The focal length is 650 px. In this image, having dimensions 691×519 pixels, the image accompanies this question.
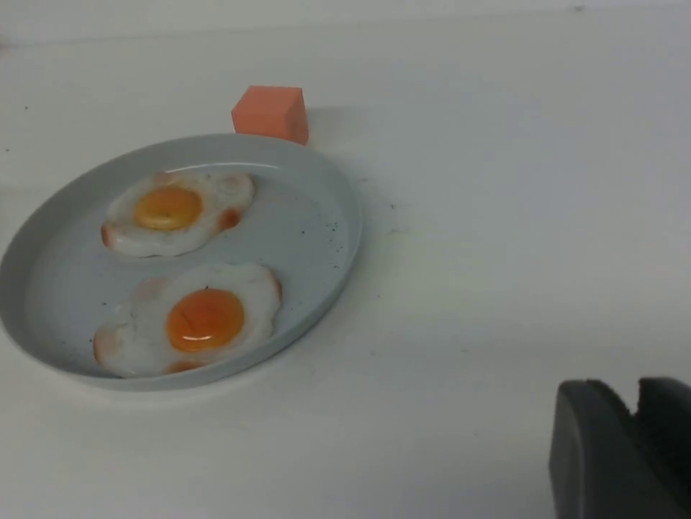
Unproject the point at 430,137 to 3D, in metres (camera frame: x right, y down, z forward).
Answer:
(0.056, -0.081, 0.431)

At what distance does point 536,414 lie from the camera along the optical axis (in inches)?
10.68

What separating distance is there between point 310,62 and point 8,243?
0.26 meters

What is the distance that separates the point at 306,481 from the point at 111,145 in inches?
11.94

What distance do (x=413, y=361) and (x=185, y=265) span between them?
13.7 centimetres

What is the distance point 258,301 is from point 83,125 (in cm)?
25.2

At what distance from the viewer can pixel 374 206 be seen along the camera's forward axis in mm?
385

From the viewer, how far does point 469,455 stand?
0.857 feet

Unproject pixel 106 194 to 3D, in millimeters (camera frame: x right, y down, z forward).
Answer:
(-145, -39, 401)

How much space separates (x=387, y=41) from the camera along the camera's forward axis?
0.54 metres

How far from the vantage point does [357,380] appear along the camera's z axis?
0.965 feet

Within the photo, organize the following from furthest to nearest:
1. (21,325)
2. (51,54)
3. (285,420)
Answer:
(51,54)
(21,325)
(285,420)

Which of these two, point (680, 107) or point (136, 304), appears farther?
point (680, 107)

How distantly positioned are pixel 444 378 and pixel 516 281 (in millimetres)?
71

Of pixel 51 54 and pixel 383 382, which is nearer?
pixel 383 382

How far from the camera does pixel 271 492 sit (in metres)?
0.26

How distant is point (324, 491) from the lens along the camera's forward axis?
0.843ft

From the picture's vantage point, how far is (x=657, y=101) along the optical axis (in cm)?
43.3

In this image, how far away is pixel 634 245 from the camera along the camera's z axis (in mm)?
338

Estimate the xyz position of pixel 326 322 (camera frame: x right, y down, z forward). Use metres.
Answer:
(-0.009, 0.031, 0.322)

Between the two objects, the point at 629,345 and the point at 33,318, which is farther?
the point at 33,318

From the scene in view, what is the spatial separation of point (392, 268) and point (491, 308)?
0.06m

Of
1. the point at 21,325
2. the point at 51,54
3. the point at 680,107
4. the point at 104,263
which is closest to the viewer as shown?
the point at 21,325
